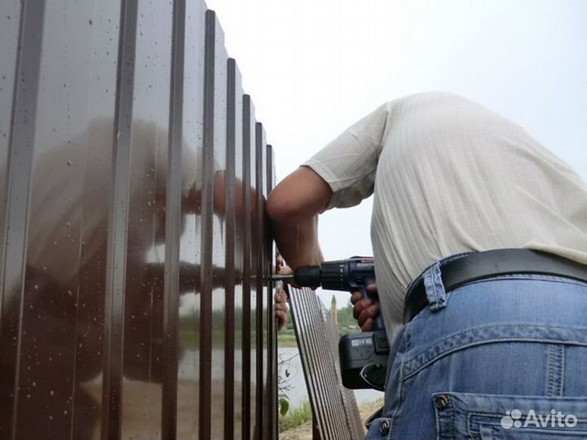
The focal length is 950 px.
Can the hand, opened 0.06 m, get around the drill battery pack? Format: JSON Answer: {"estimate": false}
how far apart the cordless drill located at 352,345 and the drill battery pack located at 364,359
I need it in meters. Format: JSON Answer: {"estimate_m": 0.03}
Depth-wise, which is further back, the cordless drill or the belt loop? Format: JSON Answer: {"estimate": "cordless drill"}
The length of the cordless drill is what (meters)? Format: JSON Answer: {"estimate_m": 0.22}
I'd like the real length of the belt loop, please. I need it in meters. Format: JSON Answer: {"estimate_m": 0.06}
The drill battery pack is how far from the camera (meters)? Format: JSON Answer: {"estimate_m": 1.57}
